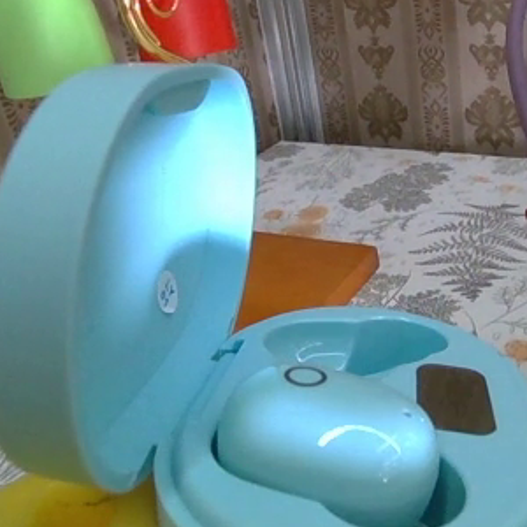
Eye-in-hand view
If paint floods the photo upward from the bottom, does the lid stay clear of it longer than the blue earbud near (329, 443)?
yes
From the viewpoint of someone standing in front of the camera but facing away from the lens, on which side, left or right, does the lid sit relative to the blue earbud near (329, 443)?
left
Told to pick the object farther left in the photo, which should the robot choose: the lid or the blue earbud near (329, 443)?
the lid
